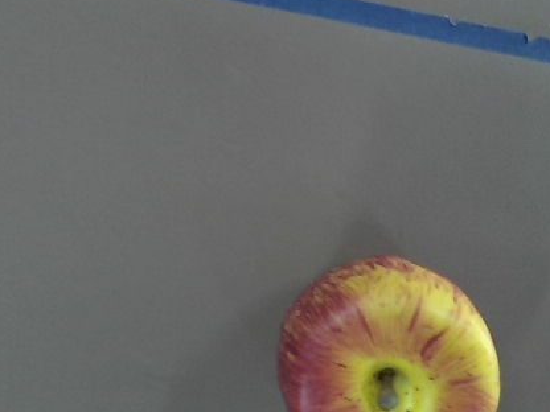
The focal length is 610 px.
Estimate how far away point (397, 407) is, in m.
0.19
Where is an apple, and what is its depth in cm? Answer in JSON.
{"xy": [389, 370], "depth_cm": 18.8}
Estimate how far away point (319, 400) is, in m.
0.19
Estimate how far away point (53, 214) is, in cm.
22.9
